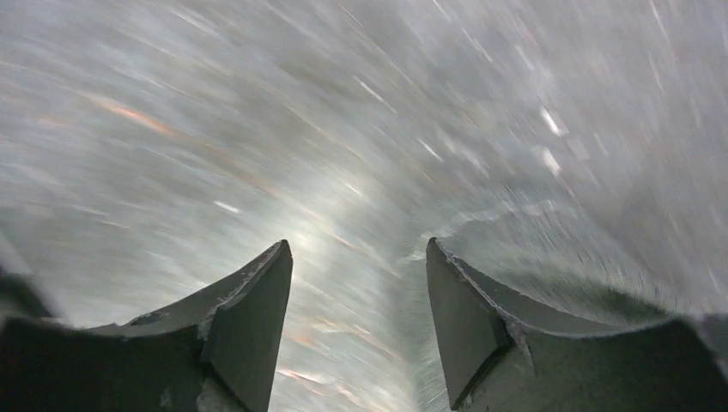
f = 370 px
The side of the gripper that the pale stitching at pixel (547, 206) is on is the right.
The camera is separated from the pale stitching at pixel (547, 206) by 22.9 cm.
